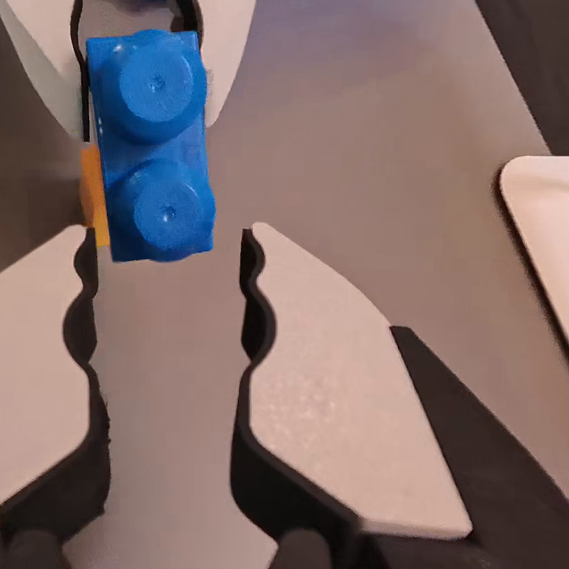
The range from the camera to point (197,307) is 0.24m.
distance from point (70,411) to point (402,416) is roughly 0.05m
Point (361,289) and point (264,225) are 0.16m apart.
